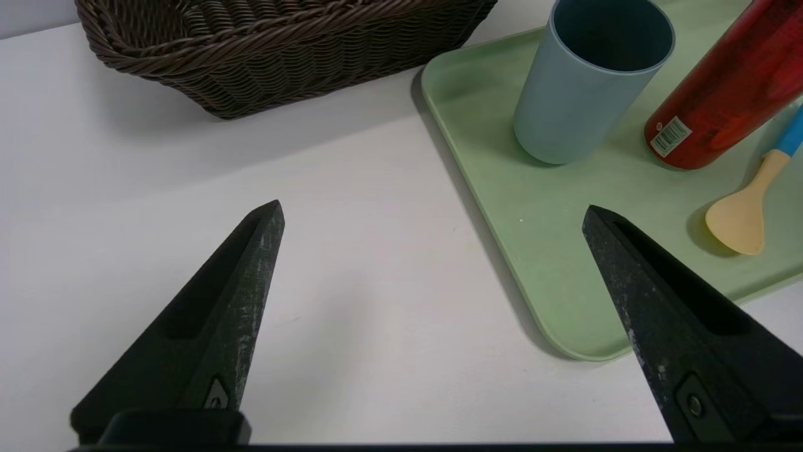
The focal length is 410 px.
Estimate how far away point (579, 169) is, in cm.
31.1
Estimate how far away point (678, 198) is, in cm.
30.1
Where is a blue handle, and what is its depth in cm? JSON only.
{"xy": [792, 135], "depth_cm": 30.5}
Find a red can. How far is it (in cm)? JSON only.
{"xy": [728, 94], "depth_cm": 24.6}
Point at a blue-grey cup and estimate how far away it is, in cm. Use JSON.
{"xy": [583, 94], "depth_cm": 23.4}
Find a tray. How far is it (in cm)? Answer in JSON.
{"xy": [564, 283], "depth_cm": 27.4}
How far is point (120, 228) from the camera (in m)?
0.29
